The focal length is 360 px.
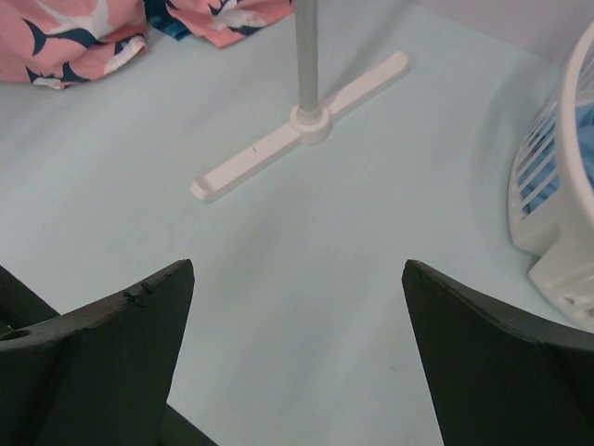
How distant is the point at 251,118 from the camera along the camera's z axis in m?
0.53

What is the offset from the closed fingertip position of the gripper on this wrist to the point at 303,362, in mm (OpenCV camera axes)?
(4, 134, 249)

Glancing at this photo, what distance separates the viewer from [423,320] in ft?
0.42

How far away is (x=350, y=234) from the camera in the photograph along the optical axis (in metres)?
0.45

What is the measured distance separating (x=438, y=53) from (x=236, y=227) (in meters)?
0.42

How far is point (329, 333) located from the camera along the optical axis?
410 millimetres

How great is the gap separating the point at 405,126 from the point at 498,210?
0.556 ft

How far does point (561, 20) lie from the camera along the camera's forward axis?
521mm

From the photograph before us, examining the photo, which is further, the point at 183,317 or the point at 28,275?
the point at 28,275

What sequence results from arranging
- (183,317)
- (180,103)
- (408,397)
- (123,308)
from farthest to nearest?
1. (180,103)
2. (408,397)
3. (183,317)
4. (123,308)

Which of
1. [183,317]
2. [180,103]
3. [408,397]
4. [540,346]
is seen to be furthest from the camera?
[180,103]

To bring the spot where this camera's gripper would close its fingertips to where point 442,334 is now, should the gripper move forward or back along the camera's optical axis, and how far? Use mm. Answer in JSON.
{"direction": "back", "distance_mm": 39}

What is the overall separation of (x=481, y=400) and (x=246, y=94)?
1.735 feet

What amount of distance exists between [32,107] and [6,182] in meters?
0.13

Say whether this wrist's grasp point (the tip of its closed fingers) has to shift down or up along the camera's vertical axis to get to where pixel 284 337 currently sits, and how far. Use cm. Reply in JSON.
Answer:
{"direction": "down", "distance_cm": 11.0}

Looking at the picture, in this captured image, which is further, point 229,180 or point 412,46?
point 412,46

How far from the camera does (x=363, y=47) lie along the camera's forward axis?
577 millimetres

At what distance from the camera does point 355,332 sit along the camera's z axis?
41.0cm

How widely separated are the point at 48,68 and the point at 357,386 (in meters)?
0.58

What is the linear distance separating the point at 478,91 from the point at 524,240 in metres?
0.25

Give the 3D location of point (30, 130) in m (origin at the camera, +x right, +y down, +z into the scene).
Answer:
(-0.393, -0.137, 0.521)

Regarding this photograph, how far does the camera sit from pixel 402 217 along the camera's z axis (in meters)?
0.46

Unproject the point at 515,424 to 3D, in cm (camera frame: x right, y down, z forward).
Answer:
(4.5, 4.1, 7.5)

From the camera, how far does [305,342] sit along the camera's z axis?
406 millimetres

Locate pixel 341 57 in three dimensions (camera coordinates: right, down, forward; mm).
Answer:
(63, -265, 570)

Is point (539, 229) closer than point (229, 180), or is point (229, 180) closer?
point (539, 229)

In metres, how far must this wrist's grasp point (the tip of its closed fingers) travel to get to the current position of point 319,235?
0.31
